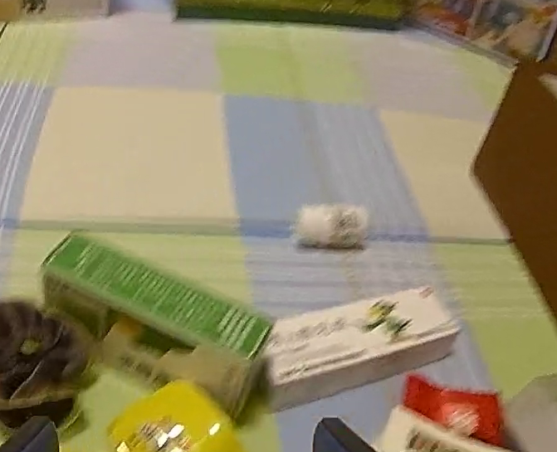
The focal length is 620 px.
Looking at this photo, would you say the surface at x=115, y=36 is nearer to the camera than the surface at x=0, y=354? Answer yes or no.
=> No
Depth-wise, the surface at x=529, y=45 or the surface at x=422, y=344: which comes first? Tell me briefly.
=> Should be the surface at x=422, y=344.
What's the distance to the surface at x=454, y=94 from the camera position? Tell me briefly.
=> Looks like 25.3 inches.
Who's farther from the camera here, the surface at x=190, y=83 or the surface at x=112, y=188? Tell me briefly.
=> The surface at x=190, y=83, it's more distant.
Between the surface at x=422, y=344 and the surface at x=115, y=36, how far is it? Tell me briefly.
=> Close to 16.7 inches.
How far is it from the surface at x=0, y=354 over to the surface at x=454, y=94? Tell me briefly.
=> I get 21.2 inches.
